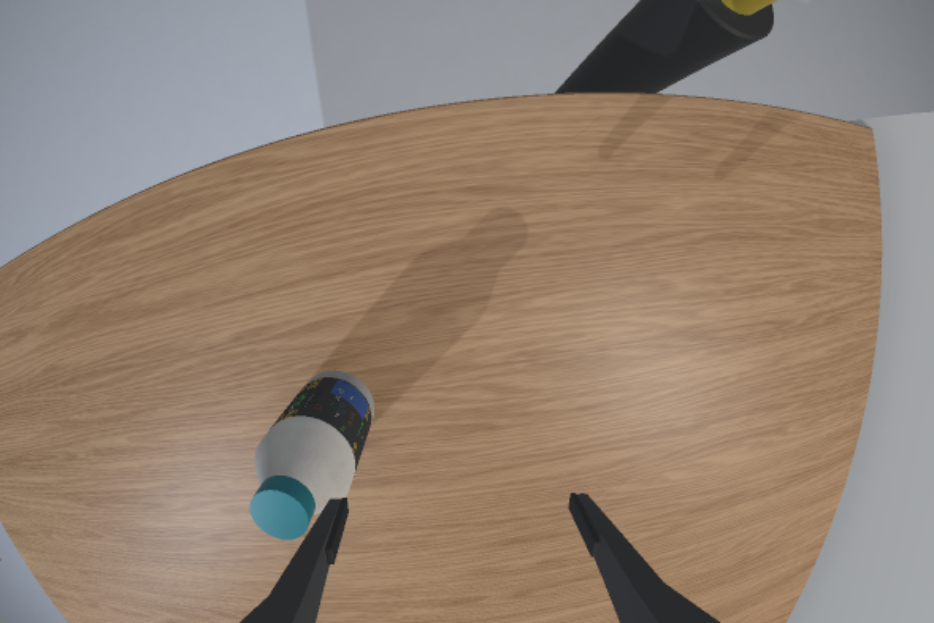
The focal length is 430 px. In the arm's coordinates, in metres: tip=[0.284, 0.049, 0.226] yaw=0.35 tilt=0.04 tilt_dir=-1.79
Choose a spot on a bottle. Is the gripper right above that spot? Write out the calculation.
Bottle: pixel (311, 454)
Spot straight below the gripper: (450, 369)
Offset right in the picture ≈ -0.071 m
Offset up in the picture ≈ -0.009 m
Picture right, in the arm's axes = (cos(yaw), sin(yaw)) = (cos(0.35), sin(0.35)) = (0.939, 0.343)
Picture up, in the arm's axes = (-sin(yaw), cos(yaw)) = (-0.343, 0.939)
Move = offset right * picture right + offset up * picture up = -0.071 * (0.939, 0.343) + (-0.009) * (-0.343, 0.939) = (-0.064, -0.033) m
New position = tip + move = (0.284, 0.049) + (-0.064, -0.033) = (0.220, 0.016) m
Length of the move = sqrt((-0.064)^2 + (-0.033)^2) = 0.072 m
Lined up (within 0.02 m)? 0.072 >= 0.02, so no
